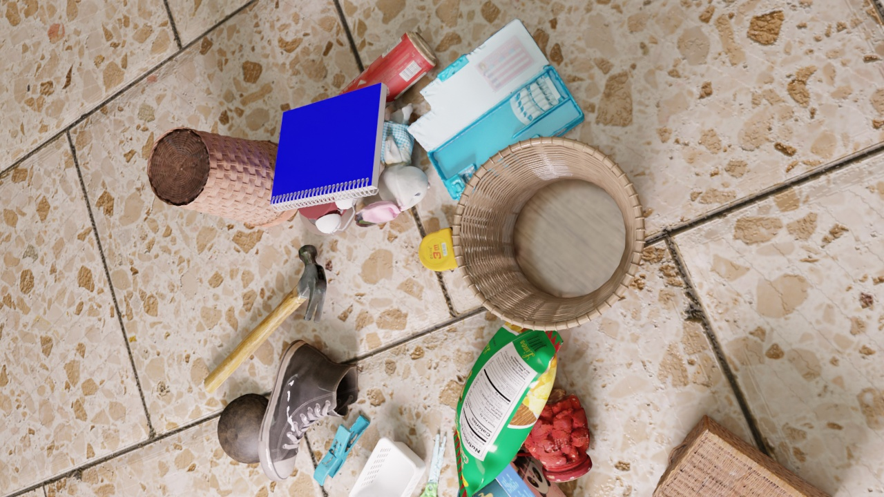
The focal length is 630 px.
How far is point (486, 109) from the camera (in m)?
0.90
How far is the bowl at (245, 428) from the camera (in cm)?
109.8
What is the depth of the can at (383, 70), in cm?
99.9
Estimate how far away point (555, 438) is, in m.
0.83
